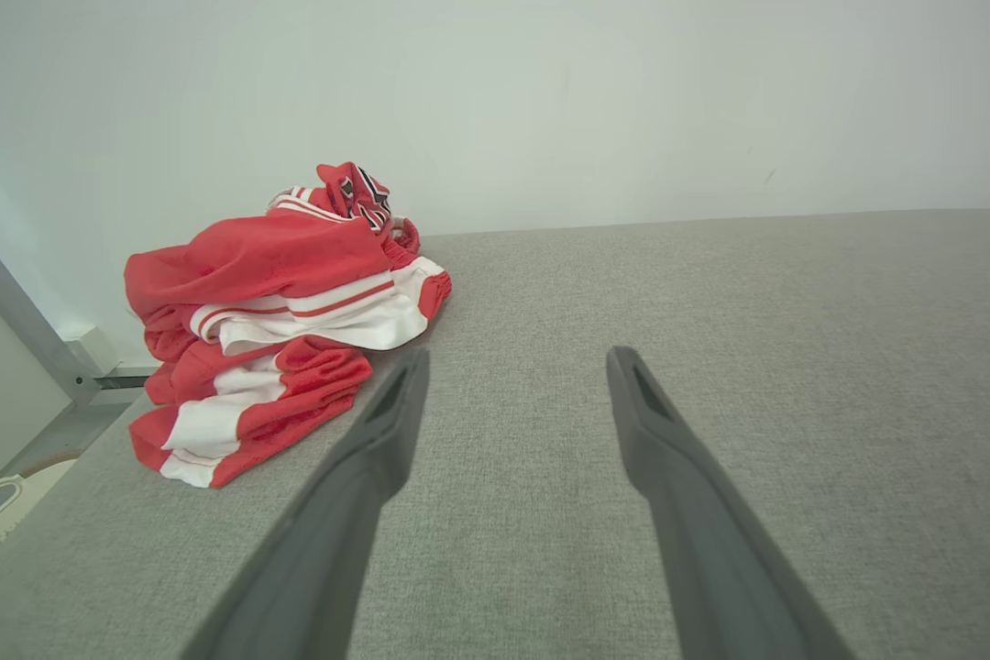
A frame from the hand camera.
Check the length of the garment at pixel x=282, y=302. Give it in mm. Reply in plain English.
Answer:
The estimate for the length of the garment at pixel x=282, y=302 is 248 mm.
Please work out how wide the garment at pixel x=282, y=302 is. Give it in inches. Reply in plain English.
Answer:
Side to side, the width of the garment at pixel x=282, y=302 is about 5.5 in.
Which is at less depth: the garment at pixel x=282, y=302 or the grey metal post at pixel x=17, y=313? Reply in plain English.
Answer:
Depth-wise, of the garment at pixel x=282, y=302 and the grey metal post at pixel x=17, y=313, the nearer is the garment.
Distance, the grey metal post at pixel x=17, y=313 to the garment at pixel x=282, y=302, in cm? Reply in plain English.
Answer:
The Euclidean distance from the grey metal post at pixel x=17, y=313 to the garment at pixel x=282, y=302 measures 80.1 cm.
